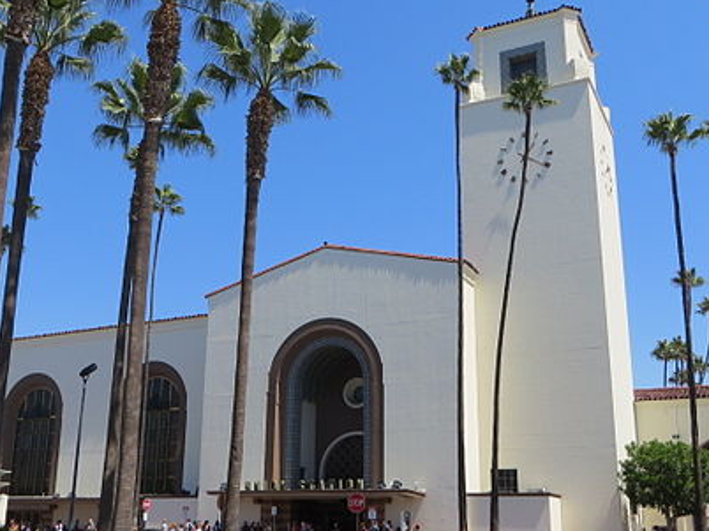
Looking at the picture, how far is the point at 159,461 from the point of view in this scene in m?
43.7

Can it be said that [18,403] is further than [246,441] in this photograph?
Yes

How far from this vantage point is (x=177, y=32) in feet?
66.0

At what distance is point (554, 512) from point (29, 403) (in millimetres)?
31637

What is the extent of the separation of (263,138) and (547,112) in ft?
74.3

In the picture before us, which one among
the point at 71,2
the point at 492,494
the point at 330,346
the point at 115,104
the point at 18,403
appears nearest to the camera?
the point at 71,2

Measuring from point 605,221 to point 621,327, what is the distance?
5404 millimetres

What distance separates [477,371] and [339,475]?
887 centimetres

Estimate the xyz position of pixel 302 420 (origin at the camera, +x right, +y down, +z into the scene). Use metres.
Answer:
(-2.65, 7.89, 40.63)

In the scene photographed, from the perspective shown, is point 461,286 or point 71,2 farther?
point 461,286

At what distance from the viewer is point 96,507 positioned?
4383 centimetres

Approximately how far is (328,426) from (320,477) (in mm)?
2654

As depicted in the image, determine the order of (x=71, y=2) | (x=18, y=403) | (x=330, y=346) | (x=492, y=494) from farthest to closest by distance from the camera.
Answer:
(x=18, y=403) → (x=330, y=346) → (x=492, y=494) → (x=71, y=2)

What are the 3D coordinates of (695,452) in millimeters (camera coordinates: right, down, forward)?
(13950, 7667, 33237)

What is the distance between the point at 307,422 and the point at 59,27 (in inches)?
990

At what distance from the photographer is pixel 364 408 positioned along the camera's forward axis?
3948 centimetres

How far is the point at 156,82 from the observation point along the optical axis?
19.9 m

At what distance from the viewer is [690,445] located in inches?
1450

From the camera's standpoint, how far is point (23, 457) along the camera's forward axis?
154ft

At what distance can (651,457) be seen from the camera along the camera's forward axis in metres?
34.7

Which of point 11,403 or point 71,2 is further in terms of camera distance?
point 11,403

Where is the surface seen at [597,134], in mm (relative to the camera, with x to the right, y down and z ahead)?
(12238, -6572, 41459)

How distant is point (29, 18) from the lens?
18.0 m
